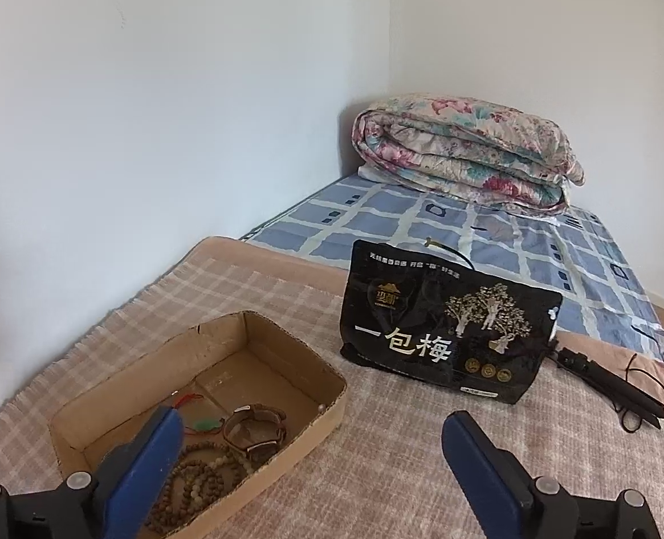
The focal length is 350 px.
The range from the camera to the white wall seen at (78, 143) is 35.4 cm.
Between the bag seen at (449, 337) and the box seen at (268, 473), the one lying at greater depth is the bag.
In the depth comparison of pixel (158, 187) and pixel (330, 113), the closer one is pixel (158, 187).
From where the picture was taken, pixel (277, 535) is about 22.7 cm away.
